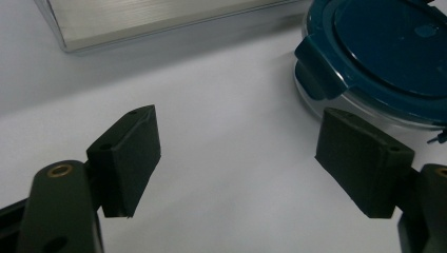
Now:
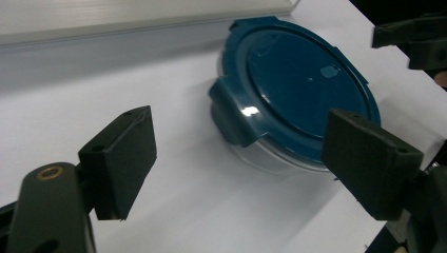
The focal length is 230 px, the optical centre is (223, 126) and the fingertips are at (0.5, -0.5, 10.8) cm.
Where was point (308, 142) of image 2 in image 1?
[401, 97]
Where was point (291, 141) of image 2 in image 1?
[382, 93]
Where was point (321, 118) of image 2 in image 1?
[416, 76]
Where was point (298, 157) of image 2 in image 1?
[390, 109]
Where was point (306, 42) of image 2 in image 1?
[397, 3]
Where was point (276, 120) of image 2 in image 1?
[364, 75]
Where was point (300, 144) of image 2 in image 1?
[393, 97]
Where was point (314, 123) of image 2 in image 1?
[408, 80]
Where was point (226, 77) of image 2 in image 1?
[312, 35]
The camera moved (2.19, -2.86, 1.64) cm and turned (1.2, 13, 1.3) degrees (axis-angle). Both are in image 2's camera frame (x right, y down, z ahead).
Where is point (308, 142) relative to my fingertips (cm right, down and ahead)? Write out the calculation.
Match in image 1: (401, 97)
Lens distortion: small
Corrected for the turn = (401, 97) rotated by (-1.2, -13, -1.3) degrees = (328, 102)
Disparity in y = 102 - 142 = -40 px
Pixels from centre = 102 - 126 = -24 px
Depth = (focal length * move down - pixels from centre * move ahead) / disparity = (230 * (-2.86) - (-24) * 1.64) / (-40) = (-657.8 - (-39.36)) / (-40) = -618.44 / (-40) = 15.5 cm
Right of the camera = (x - centre x) * depth / focal length = (308 - 223) * 15.5 / 230 = 5.7 cm
Down from the camera = (y - centre y) * depth / focal length = (142 - 126) * 15.5 / 230 = 1.1 cm
Offset = (right, down, depth) - fingertips = (5.7, 1.1, 15.5) - (0.5, -0.5, 10.8) = (5.2, 1.6, 4.7) cm
Between the fingers? no
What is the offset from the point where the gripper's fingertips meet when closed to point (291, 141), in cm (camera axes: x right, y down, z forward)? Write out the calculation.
Match in image 1: (382, 93)
Lens distortion: small
Corrected for the turn = (382, 93) rotated by (-1.2, -13, -1.3) degrees = (313, 99)
Disparity in y = 99 - 141 = -42 px
Pixels from centre = 99 - 126 = -27 px
Depth = (focal length * move down - pixels from centre * move ahead) / disparity = (230 * (-2.86) - (-27) * 1.64) / (-42) = (-657.8 - (-44.28)) / (-42) = -613.52 / (-42) = 14.6 cm
Right of the camera = (x - centre x) * depth / focal length = (291 - 223) * 14.6 / 230 = 4.3 cm
Down from the camera = (y - centre y) * depth / focal length = (141 - 126) * 14.6 / 230 = 1.0 cm
Offset = (right, down, depth) - fingertips = (4.3, 1.0, 14.6) - (0.5, -0.5, 10.8) = (3.8, 1.5, 3.8) cm
Between the fingers? no
